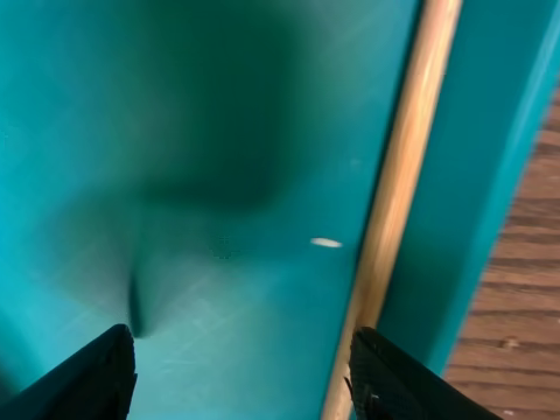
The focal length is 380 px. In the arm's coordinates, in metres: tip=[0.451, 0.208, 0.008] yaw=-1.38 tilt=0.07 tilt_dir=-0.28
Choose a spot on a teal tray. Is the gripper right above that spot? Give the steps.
Teal tray: at (46, 139)
Where the gripper would land: (239, 324)
Offset right in the image ≈ -0.043 m
Offset up in the image ≈ 0.051 m
Image right, in the arm's axes = (cos(yaw), sin(yaw)) = (cos(-1.38), sin(-1.38)) = (0.190, -0.982)
Image up, in the arm's axes = (-sin(yaw), cos(yaw)) = (0.982, 0.190)
Move = offset right · image right + offset up · image up = -0.043 · (0.190, -0.982) + 0.051 · (0.982, 0.190) = (0.042, 0.052) m
New position = tip + move = (0.451, 0.208) + (0.042, 0.052) = (0.493, 0.260) m
Length of the move = √(0.042² + 0.052²) = 0.067 m
Lined up (within 0.02 m)? 0.067 ≥ 0.02, so no
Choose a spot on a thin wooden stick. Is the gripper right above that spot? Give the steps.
Thin wooden stick: at (401, 175)
Where the gripper would land: (239, 324)
Offset right in the image ≈ 0.037 m
Offset up in the image ≈ 0.044 m
Image right, in the arm's axes = (cos(yaw), sin(yaw)) = (cos(-1.38), sin(-1.38)) = (0.190, -0.982)
Image up, in the arm's axes = (-sin(yaw), cos(yaw)) = (0.982, 0.190)
Move = offset right · image right + offset up · image up = 0.037 · (0.190, -0.982) + 0.044 · (0.982, 0.190) = (0.050, -0.028) m
New position = tip + move = (0.451, 0.208) + (0.050, -0.028) = (0.501, 0.180) m
Length of the move = √(0.050² + (-0.028)²) = 0.057 m
Lined up (within 0.02 m)? 0.057 ≥ 0.02, so no
